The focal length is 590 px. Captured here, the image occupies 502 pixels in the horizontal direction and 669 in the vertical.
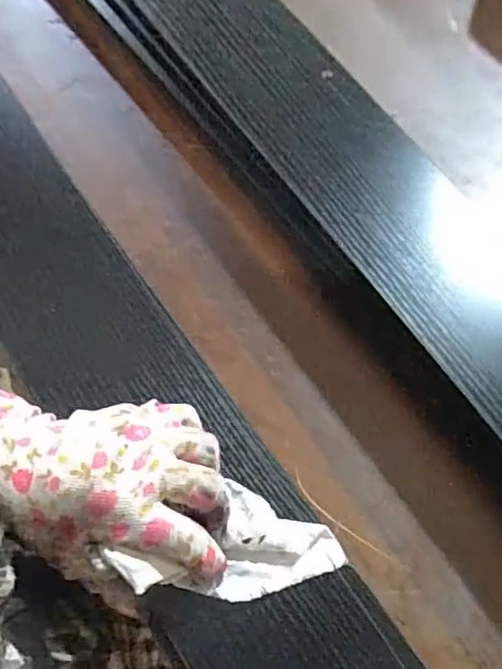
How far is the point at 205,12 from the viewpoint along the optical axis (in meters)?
0.544

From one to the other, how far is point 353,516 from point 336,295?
17.0 centimetres

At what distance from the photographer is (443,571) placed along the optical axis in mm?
377

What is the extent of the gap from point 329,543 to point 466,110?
0.412m

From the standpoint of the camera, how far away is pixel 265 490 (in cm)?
34.5

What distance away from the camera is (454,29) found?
23.57 inches

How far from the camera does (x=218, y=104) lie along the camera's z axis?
50.6 centimetres

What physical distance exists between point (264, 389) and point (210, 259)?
0.433 feet

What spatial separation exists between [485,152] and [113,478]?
1.385 ft

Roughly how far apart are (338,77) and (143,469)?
1.123 feet

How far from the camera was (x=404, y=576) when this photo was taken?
1.248 ft

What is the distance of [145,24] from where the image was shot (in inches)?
21.99

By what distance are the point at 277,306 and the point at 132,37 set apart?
10.70 inches

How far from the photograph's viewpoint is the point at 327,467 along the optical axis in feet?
1.430

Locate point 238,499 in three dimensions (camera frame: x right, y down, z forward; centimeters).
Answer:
(-0.5, 9.9, 33.8)

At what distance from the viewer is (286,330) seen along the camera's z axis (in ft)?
1.607

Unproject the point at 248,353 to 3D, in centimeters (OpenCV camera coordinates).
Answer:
(0.2, 2.0, 48.4)

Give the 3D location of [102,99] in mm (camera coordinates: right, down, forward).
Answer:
(-127, -206, 620)
